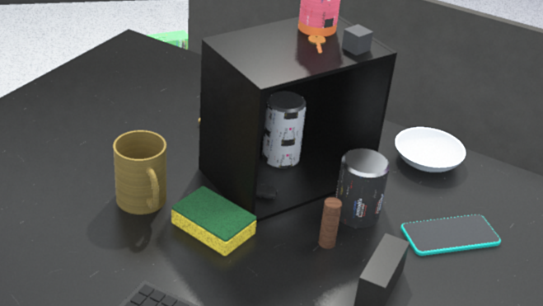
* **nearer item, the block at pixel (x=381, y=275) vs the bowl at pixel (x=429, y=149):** The block.
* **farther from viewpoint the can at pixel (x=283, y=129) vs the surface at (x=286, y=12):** The surface at (x=286, y=12).
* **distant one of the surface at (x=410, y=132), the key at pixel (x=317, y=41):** The surface at (x=410, y=132).
